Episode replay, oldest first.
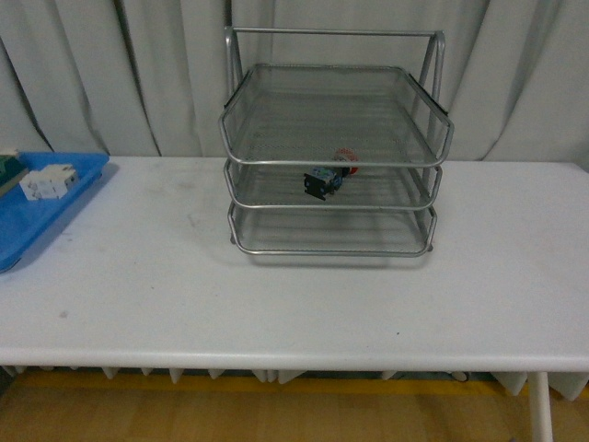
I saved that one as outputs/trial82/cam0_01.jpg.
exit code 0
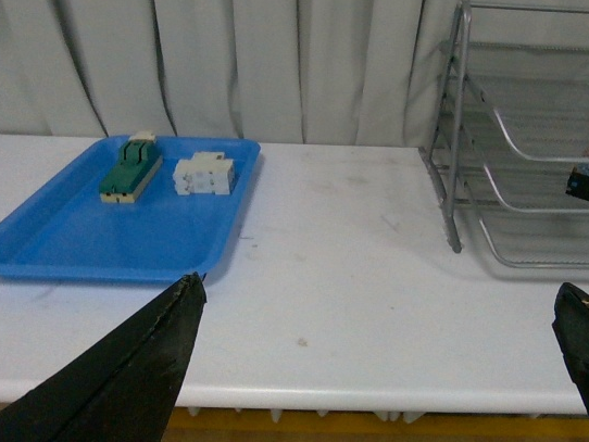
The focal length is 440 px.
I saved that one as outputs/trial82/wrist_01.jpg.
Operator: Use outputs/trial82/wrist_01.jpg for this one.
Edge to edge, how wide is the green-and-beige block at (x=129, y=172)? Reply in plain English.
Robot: Approximately 2 in.
